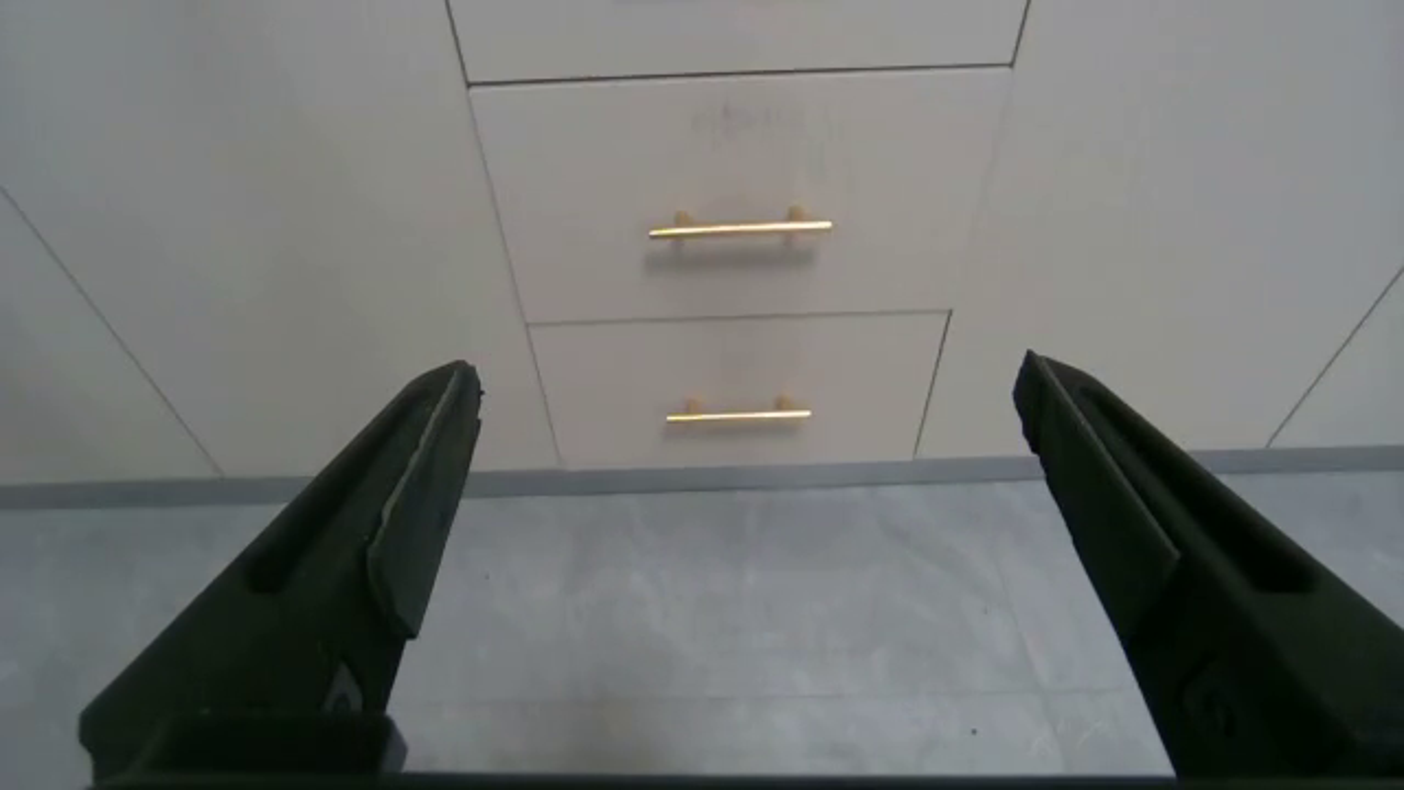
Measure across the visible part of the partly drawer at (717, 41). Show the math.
Real span: about 41.2 cm
Edges: (461, 41), (1016, 41)
Span in pixels = 1016 - 461 = 555 px
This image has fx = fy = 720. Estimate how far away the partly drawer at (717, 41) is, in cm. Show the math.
Depth = focal length * real span / span in pixels = 720 * 41.2 / 555 = 53.4 cm
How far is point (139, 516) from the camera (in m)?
0.890
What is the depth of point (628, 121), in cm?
57.0
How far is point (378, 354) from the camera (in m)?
0.738
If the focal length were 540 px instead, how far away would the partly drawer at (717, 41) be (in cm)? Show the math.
Depth = focal length * real span / span in pixels = 540 * 41.2 / 555 = 40.1 cm
